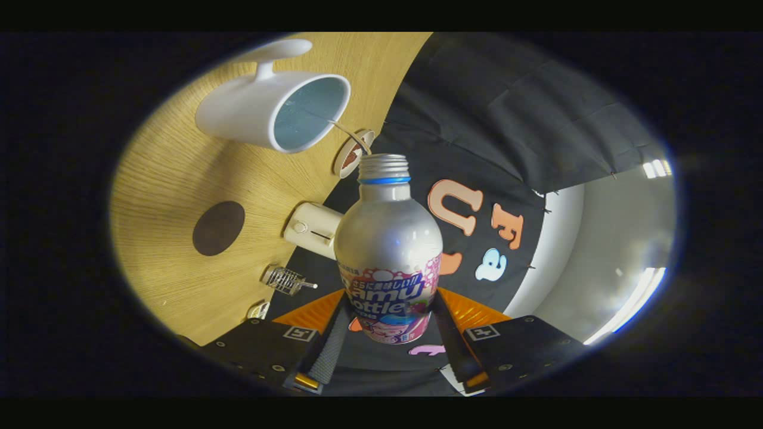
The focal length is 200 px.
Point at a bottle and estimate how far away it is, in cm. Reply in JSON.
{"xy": [388, 239], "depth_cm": 9.3}
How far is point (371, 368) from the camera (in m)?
0.76
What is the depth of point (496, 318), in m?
0.09
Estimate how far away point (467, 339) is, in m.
0.07
